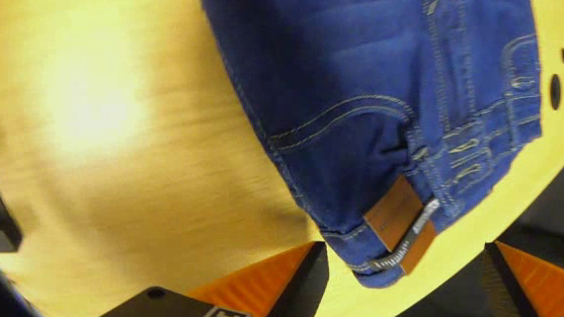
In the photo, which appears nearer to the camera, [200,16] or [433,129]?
[200,16]

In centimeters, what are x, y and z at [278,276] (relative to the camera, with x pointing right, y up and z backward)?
(-0.5, -5.3, -12.0)

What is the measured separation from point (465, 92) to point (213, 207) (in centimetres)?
19.3

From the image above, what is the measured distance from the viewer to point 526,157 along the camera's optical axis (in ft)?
0.975

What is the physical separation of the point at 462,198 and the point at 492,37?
16.2 cm

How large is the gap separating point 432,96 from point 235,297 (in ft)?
0.568

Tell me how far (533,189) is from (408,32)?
0.332 m

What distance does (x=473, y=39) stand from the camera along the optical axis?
194 mm

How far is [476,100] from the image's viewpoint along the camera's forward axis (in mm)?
205

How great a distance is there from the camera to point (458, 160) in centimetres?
20.2

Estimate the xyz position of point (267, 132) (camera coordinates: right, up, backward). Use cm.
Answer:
(-0.7, 1.3, -14.8)

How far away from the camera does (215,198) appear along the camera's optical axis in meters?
0.153

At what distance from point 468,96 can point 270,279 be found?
0.199 m

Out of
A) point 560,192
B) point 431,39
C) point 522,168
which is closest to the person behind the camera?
point 431,39

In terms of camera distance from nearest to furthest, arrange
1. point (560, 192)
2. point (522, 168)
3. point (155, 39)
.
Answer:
point (155, 39), point (522, 168), point (560, 192)

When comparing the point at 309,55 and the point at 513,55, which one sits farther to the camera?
the point at 513,55

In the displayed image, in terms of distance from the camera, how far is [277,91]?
0.146 metres

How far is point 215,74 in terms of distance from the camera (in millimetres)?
142

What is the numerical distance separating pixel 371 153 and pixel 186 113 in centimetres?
10.0

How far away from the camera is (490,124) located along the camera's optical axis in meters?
0.215

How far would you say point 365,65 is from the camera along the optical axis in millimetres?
158

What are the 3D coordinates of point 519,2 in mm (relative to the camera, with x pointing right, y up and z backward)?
(233, 181, -217)

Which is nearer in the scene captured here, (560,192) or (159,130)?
(159,130)
